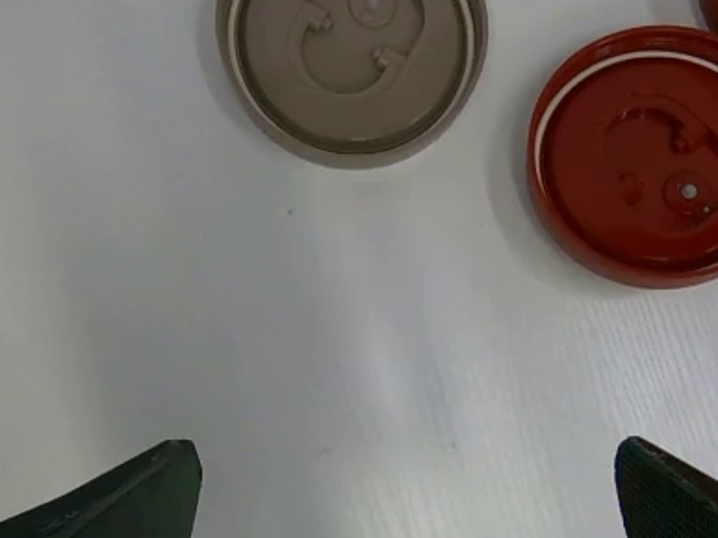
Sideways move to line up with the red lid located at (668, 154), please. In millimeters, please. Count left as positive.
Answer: -118
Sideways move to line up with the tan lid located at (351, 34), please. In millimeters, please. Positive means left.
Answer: +23
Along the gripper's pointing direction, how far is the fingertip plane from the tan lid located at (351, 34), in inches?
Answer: 9.2
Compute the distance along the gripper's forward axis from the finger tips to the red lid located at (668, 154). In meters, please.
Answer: 0.196
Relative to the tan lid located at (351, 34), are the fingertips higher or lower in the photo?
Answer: lower
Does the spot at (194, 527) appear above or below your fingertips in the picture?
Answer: below
